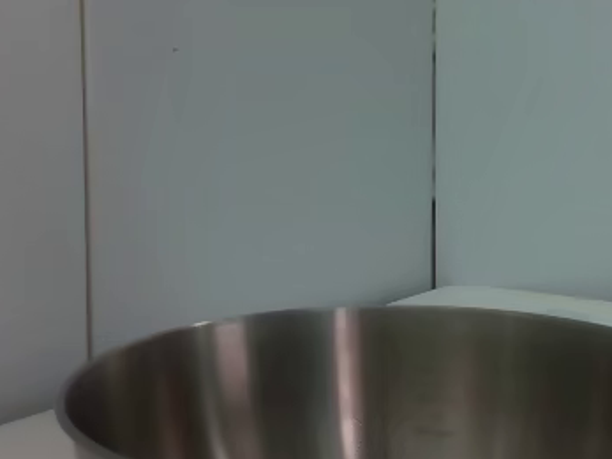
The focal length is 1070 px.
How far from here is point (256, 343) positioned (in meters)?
0.43

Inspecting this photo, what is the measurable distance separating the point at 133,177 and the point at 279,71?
0.16m

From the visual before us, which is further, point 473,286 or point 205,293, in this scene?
point 473,286

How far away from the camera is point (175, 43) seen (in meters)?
0.68

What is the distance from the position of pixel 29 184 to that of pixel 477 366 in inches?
11.55

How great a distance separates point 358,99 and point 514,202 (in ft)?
0.55

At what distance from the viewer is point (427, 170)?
0.93 meters

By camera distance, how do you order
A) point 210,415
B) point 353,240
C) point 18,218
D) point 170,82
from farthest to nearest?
point 353,240, point 170,82, point 18,218, point 210,415

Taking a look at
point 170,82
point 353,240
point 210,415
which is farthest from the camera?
point 353,240

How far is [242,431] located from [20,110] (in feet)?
0.87

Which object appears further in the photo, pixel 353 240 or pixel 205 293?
pixel 353 240

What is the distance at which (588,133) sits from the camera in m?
0.86

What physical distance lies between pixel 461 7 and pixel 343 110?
163 mm

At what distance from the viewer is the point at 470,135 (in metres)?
0.92

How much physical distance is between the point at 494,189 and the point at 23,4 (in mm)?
460

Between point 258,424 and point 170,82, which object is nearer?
point 258,424

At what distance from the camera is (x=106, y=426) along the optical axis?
1.156 ft

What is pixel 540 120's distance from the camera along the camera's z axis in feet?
2.89

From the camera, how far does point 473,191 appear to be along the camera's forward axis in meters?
0.92

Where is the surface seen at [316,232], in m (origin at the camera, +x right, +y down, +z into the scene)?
(0.008, 0.002, 0.815)

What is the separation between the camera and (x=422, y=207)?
0.93m

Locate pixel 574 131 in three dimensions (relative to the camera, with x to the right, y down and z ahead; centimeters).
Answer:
(21.8, -8.0, 86.7)

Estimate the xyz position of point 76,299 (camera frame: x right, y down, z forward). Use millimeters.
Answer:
(-134, 41, 639)
